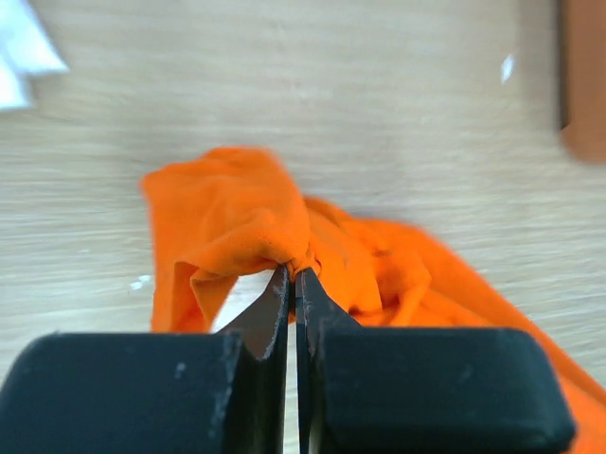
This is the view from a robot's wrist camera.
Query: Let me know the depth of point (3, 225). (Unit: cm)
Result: 34 centimetres
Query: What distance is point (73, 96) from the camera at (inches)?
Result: 14 inches
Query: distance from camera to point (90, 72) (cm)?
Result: 36 centimetres
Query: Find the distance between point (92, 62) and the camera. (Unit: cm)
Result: 36 centimetres
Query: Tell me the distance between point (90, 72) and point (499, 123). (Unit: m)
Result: 0.49 metres
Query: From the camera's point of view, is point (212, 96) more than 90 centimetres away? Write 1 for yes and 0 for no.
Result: 0
